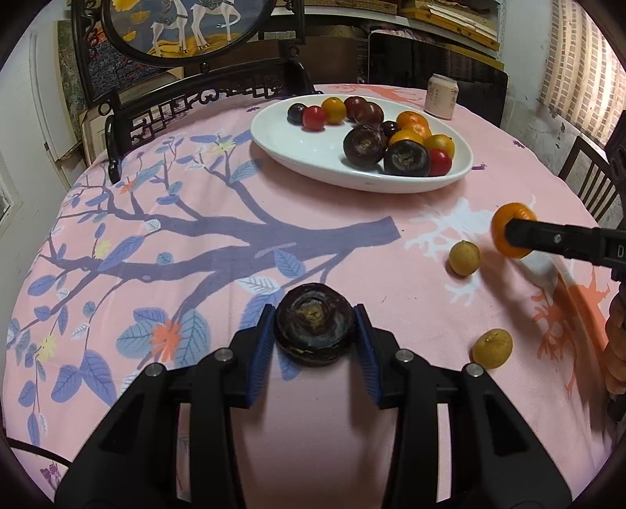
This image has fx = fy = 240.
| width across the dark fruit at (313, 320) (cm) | 3.7 |
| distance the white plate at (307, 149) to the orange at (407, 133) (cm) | 10.8 |
